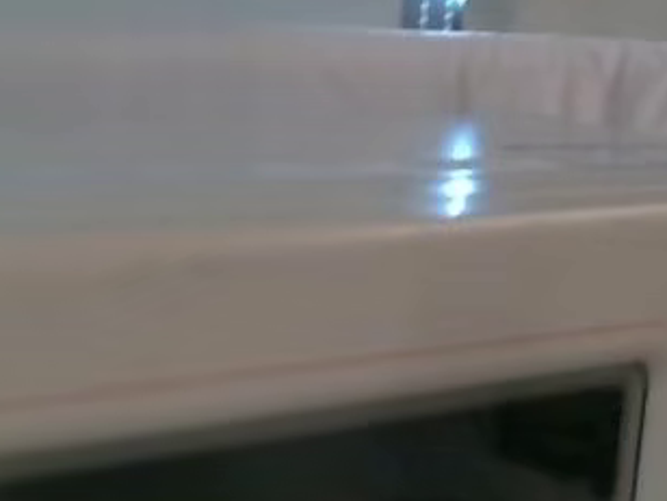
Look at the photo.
(1) Which lies at a shorter distance from the camera: the surface at (555, 335) or the surface at (213, 343)?
Solution: the surface at (213, 343)
(2) how far is it the surface at (213, 343) to the surface at (462, 417)
Roughly is fine.
Solution: around 3 in
(3) The surface at (462, 417) is less than 6 in from camera, true? (yes/no)
Solution: no
(4) quick check: the surface at (96, 44) or the surface at (609, 98) closer to cam?
Solution: the surface at (96, 44)
